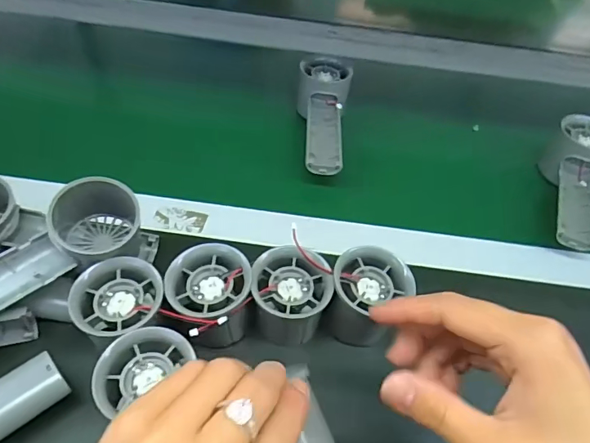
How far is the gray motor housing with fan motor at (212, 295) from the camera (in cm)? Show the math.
Endpoints: (207, 243), (207, 347)
True size: about 7.1 cm
Apparent size = 347 - 243 = 104 px
Focal length: about 460 px
Distance = focal length * true size / apparent size = 460 * 7.1 / 104 = 31.4 cm
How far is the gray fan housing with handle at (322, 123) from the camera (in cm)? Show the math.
Endpoints: (327, 56), (318, 175)
True size: about 12.0 cm
Apparent size = sqrt((327 - 318)^2 + (175 - 56)^2) = 119 px
Distance = focal length * true size / apparent size = 460 * 12.0 / 119 = 46.4 cm
